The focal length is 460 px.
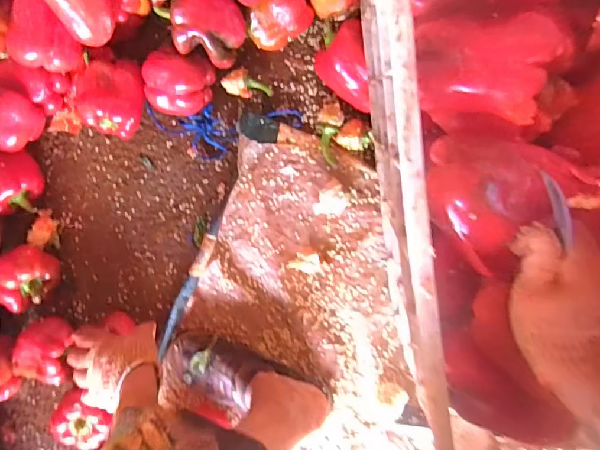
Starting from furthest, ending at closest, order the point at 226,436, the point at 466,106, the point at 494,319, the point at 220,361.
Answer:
the point at 220,361 → the point at 226,436 → the point at 494,319 → the point at 466,106

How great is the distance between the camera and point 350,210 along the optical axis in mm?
682

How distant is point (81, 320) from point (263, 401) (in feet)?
1.050

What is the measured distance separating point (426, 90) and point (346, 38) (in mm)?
258

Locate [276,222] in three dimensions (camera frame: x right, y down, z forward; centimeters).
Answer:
(-3.8, -0.6, 68.0)

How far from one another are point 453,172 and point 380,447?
18.75 inches

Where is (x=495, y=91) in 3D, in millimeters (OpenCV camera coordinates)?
(147, -103, 367)

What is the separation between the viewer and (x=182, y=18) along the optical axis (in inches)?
21.84

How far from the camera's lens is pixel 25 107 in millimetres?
611

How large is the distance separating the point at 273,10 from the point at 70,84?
1.079ft

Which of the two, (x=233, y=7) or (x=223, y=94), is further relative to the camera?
(x=223, y=94)

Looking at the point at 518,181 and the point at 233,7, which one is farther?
the point at 233,7

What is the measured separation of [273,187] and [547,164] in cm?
36.5

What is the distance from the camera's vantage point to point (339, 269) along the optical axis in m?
0.686

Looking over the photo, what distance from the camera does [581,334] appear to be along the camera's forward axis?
395mm

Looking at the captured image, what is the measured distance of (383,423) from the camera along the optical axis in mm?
704

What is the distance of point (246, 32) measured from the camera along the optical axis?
1.995 ft

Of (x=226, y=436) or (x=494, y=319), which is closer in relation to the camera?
(x=494, y=319)

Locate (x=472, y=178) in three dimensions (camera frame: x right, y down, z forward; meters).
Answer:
(0.137, -0.039, 0.395)

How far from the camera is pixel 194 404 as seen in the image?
0.711 m

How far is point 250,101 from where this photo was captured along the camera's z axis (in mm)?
670

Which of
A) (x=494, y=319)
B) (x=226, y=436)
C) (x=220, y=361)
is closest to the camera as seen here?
(x=494, y=319)

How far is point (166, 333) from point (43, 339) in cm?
17.7
